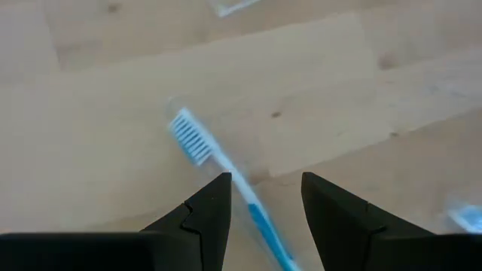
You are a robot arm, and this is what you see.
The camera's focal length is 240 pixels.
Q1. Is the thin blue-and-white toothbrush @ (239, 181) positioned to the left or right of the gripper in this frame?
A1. Left.

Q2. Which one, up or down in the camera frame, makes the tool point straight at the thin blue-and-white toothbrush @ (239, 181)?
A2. Down.

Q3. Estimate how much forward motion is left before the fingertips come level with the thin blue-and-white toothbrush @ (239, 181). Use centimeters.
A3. About 2.7 cm.

